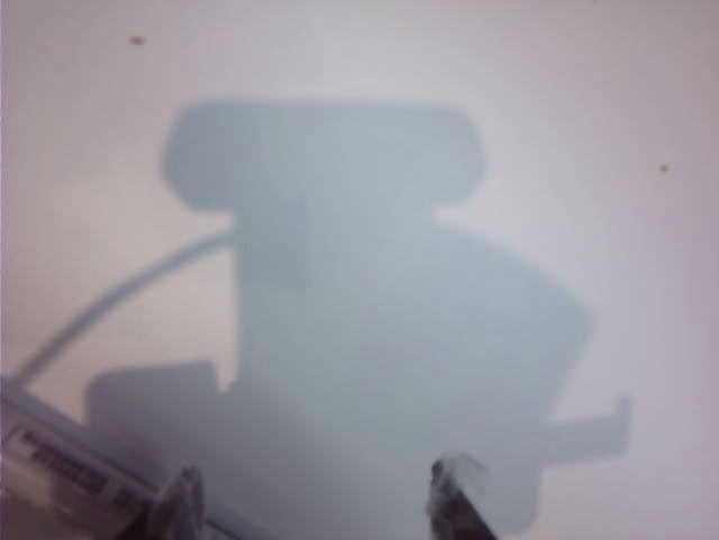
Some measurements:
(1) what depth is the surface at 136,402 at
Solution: ~13.2 cm
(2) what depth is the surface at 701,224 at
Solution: ~16.9 cm
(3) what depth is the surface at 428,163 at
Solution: ~14.5 cm
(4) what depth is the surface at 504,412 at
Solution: ~15.7 cm
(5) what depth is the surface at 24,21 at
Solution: ~11.9 cm
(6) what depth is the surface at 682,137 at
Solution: ~16.5 cm
